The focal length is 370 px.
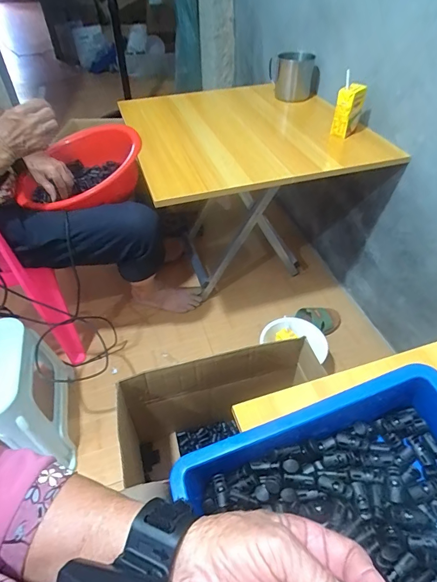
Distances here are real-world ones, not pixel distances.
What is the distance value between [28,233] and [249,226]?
0.576 metres

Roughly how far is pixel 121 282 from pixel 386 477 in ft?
3.476

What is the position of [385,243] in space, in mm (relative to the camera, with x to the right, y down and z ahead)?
(464, -131, 1019)

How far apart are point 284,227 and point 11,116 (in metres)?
1.011

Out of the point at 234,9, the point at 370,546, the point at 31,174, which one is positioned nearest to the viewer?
the point at 370,546

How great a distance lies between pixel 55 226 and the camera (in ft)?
2.617

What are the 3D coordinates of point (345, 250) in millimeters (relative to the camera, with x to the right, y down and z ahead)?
(420, -133, 1214)

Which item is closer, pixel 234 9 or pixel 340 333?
pixel 340 333

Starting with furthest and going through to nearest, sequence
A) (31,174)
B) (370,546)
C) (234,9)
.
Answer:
(234,9)
(31,174)
(370,546)

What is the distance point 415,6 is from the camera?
2.453 ft

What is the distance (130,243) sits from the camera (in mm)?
806

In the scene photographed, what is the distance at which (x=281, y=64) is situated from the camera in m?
1.064

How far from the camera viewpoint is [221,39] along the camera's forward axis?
1628 mm

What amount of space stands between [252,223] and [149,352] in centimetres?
49.2

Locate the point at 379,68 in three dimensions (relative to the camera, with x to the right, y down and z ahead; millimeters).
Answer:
(387, -537, 886)

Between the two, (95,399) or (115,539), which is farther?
(95,399)

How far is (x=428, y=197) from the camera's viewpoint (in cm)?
83.8

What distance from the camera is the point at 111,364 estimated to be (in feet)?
3.522

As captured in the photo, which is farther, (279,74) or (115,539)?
(279,74)

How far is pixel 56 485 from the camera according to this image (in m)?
0.284

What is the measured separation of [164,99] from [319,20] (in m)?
0.515

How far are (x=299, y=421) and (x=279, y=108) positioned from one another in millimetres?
1078

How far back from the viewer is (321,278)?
1313 mm
